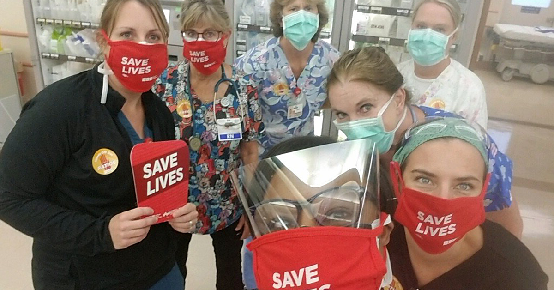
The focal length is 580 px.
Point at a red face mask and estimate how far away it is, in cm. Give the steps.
Location: (436, 215)
Opposite edges: (398, 203), (480, 224)
Size in the image = √((480 − 398)² + (224 − 203)²) = 85 px
Actual size ≈ 13.3 cm
Distance = focal length × actual size / size in the image = 580 × 13.3 / 85 = 90.8 cm
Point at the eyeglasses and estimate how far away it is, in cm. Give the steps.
Location: (315, 205)
Opposite edges: (254, 218), (360, 203)
Size in the image = √((360 − 254)² + (218 − 203)²) = 107 px
Actual size ≈ 15.1 cm
Distance = focal length × actual size / size in the image = 580 × 15.1 / 107 = 81.9 cm
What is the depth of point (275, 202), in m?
0.84
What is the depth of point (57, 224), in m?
0.98
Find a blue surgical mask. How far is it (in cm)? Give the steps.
Location: (371, 129)
Opposite edges: (337, 128), (399, 126)
Size in the image = √((399 − 337)² + (128 − 126)²) = 62 px
Actual size ≈ 12.7 cm
Distance = focal length × actual size / size in the image = 580 × 12.7 / 62 = 118.8 cm
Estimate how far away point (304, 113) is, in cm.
172.8
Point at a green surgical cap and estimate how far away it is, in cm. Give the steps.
Location: (442, 132)
Opposite edges: (406, 140), (485, 133)
Size in the image = √((485 − 406)² + (140 − 133)²) = 79 px
Actual size ≈ 13.3 cm
Distance = focal length × actual size / size in the image = 580 × 13.3 / 79 = 97.6 cm
